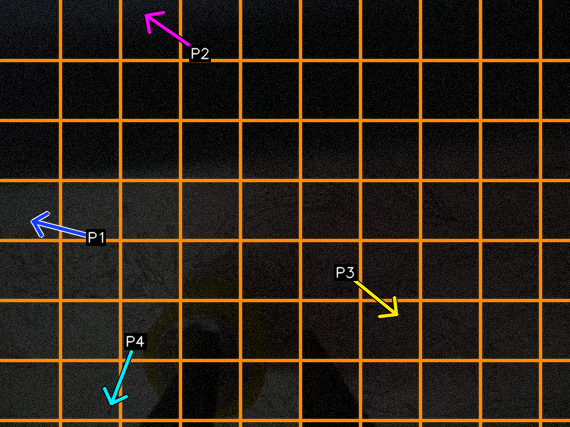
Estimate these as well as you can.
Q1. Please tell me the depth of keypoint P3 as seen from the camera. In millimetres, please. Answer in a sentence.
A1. The camera is separated from keypoint P3 by 103 millimeters.

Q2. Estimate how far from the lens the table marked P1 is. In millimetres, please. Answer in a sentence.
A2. Measured from the camera, the table marked P1 is 90 millimeters away.

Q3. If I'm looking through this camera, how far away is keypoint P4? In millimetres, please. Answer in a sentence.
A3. The distance from the camera to keypoint P4 is 104 millimeters.

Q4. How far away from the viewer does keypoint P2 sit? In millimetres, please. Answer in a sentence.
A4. The camera is separated from keypoint P2 by 79 millimeters.

